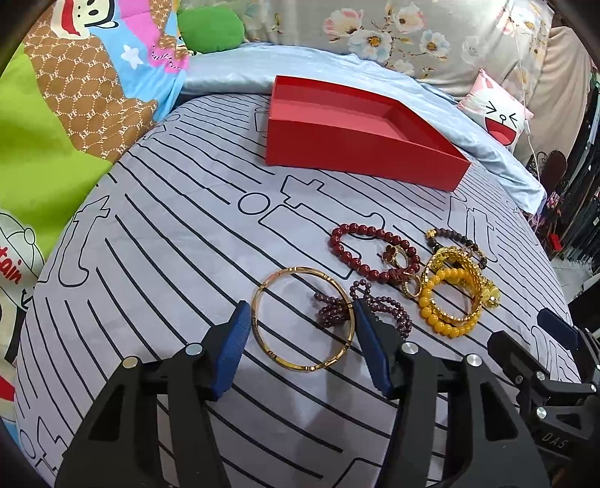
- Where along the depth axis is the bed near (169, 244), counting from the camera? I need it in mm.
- 139 millimetres
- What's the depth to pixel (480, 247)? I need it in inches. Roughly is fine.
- 8 inches
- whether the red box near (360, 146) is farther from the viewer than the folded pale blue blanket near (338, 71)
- No
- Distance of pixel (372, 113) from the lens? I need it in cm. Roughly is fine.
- 38 centimetres
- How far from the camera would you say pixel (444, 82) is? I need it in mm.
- 817 millimetres
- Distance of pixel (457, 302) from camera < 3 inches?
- No
